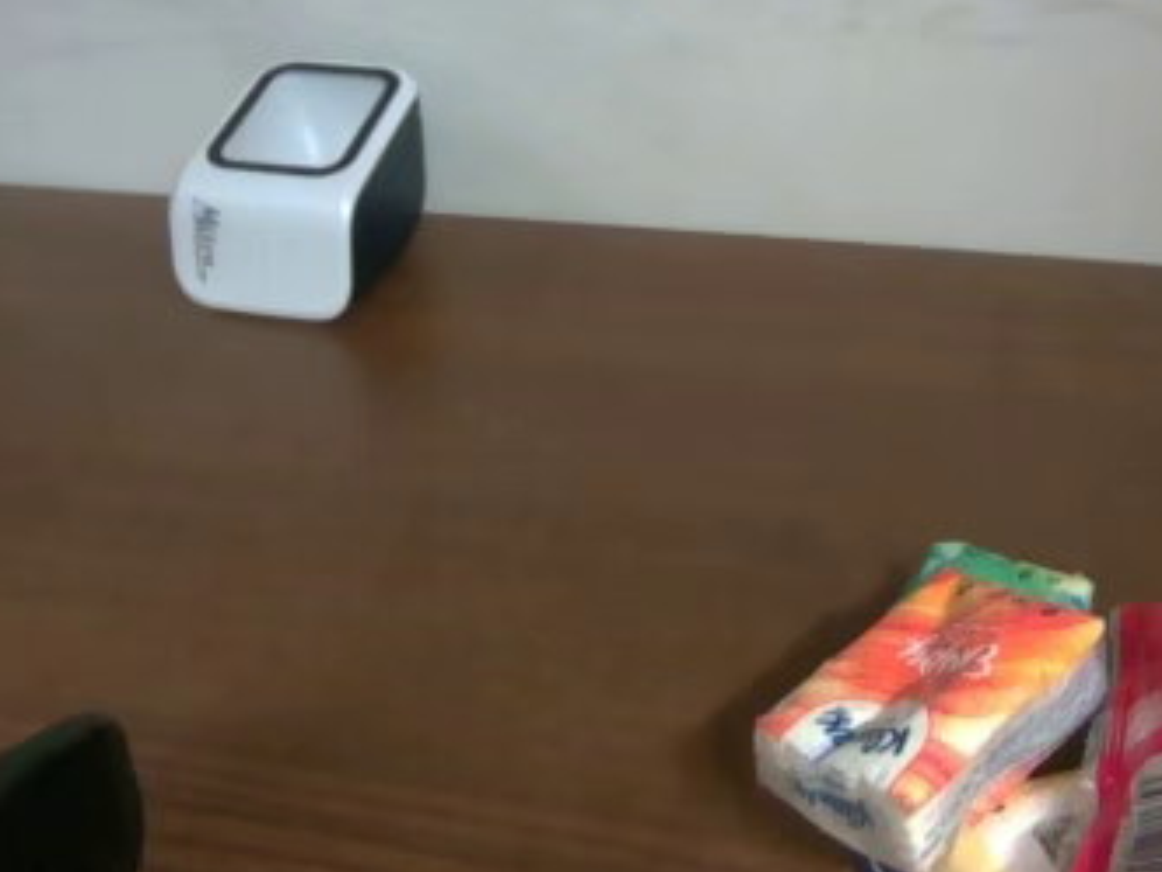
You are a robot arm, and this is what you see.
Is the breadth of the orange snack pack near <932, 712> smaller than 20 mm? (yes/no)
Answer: No.
